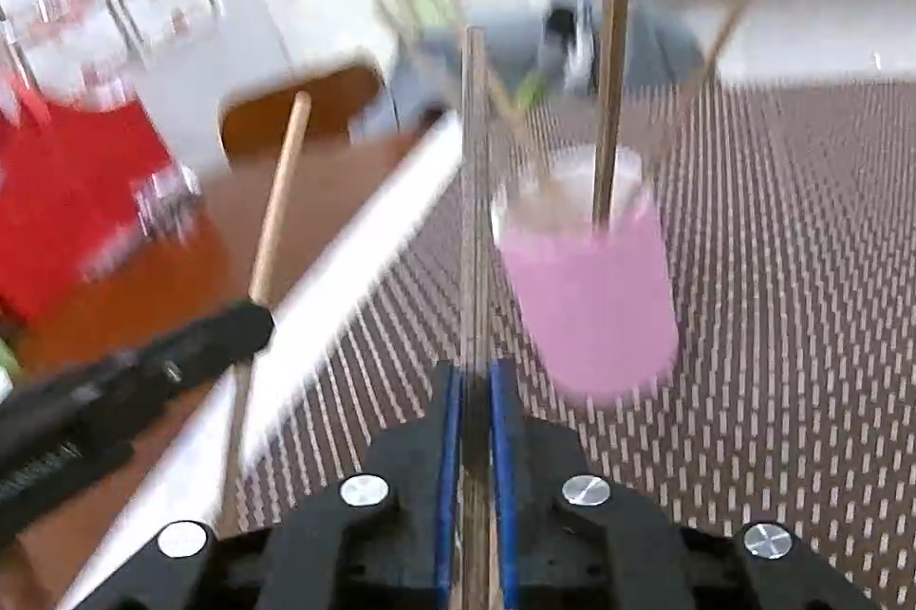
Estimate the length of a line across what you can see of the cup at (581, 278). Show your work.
True size ≈ 7.5 cm
Opposite edges: (517, 301), (664, 250)
Size in the image = √((664 − 517)² + (301 − 250)²) = 156 px
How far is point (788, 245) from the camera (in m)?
0.340
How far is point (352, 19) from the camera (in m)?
1.863
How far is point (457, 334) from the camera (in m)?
0.384
